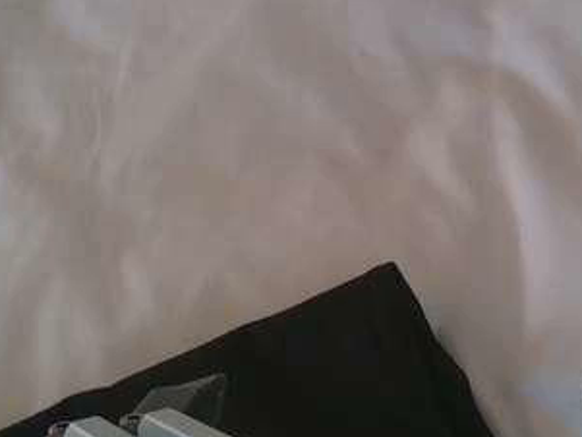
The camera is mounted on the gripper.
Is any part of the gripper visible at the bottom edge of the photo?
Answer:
Yes, part of the gripper shows at the bottom edge.
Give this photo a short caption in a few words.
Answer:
Dark cloth on pale wrinkled fabric
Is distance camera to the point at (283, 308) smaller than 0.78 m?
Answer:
Yes.
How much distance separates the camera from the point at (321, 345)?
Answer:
0.298 m.
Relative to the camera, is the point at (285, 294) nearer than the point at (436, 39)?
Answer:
Yes.
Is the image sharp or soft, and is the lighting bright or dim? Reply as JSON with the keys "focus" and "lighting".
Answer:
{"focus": "soft", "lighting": "dim"}
